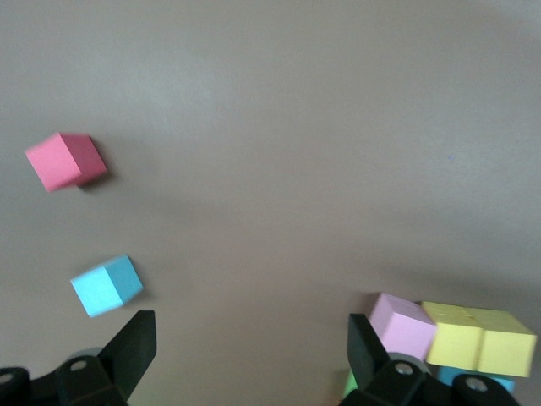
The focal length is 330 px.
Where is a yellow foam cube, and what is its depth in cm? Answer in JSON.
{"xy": [508, 342], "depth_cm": 41.5}
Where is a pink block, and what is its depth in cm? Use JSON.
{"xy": [66, 160], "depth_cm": 44.0}
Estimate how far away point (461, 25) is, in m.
0.419
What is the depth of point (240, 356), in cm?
52.9
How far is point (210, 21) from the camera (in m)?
0.448
